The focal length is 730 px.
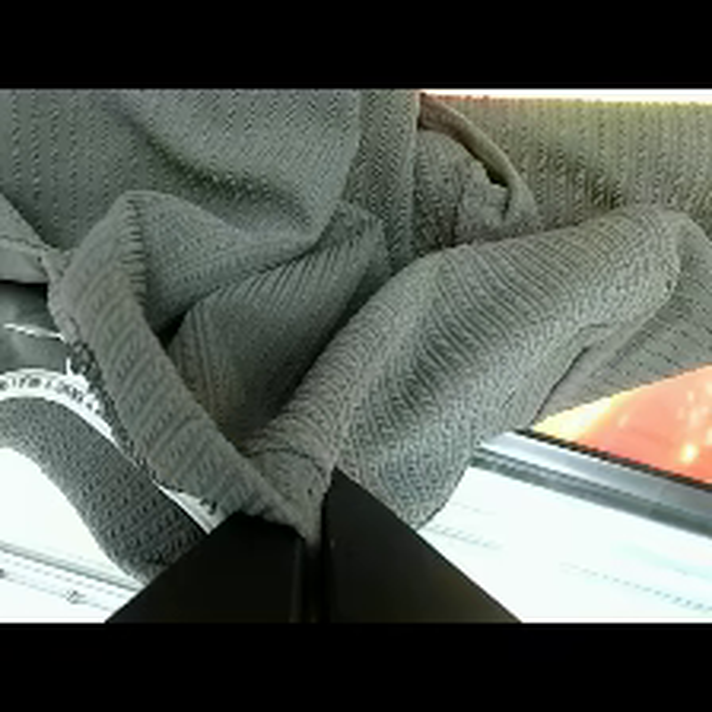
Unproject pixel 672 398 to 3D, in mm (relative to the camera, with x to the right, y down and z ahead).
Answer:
(164, 2, 331)

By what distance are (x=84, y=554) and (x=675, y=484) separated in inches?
12.40

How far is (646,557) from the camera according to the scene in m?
0.363

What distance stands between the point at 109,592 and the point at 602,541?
0.273m

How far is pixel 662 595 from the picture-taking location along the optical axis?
1.211ft

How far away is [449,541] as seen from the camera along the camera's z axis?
1.241ft

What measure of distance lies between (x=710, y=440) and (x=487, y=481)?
101 mm

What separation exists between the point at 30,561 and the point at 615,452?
0.326 metres

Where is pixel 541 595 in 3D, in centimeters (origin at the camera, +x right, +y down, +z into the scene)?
(12.1, 10.5, 38.1)

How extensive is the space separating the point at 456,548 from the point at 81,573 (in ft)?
0.706

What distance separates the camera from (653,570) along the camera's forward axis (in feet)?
1.198

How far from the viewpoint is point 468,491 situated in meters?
0.366

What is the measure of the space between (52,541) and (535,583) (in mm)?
268

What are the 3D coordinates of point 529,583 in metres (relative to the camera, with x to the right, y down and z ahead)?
(0.114, 0.098, 0.379)

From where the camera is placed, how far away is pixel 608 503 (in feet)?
1.169

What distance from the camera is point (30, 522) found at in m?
0.416

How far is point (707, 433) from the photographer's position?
1.097 ft

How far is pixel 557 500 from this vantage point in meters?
0.360
